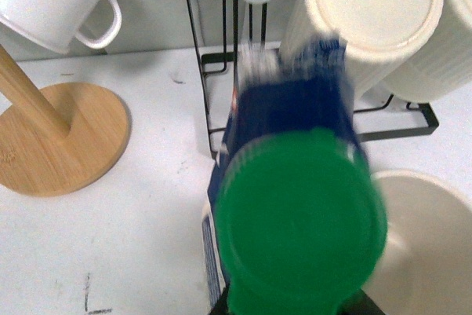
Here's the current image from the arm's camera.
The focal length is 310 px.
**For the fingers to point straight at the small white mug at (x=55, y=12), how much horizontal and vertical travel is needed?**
Left by 13.0 centimeters / up by 6.0 centimeters.

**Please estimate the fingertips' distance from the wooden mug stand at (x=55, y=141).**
About 26.5 centimeters.

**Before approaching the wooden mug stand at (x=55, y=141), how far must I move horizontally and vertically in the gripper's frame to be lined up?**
Left by 18.7 centimeters / down by 4.7 centimeters.

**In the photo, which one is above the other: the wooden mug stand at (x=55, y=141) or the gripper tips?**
The wooden mug stand at (x=55, y=141).

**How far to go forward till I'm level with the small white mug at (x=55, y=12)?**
About 14.0 centimeters.

